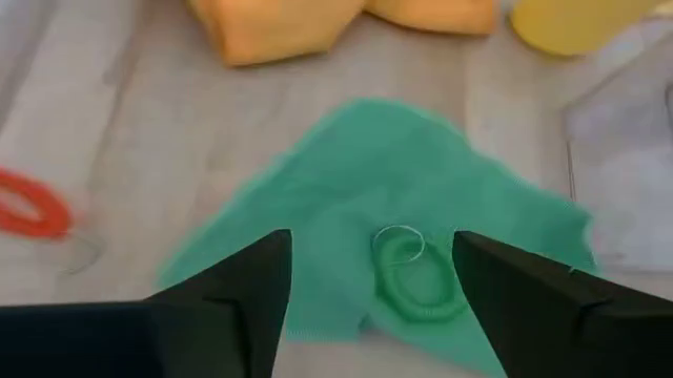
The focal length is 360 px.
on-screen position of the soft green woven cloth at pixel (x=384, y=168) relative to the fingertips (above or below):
Above
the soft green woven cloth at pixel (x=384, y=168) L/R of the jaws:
Right
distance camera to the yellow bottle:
24.8 centimetres
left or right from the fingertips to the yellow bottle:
Right
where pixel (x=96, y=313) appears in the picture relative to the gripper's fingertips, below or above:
Below
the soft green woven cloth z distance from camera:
20.4 centimetres
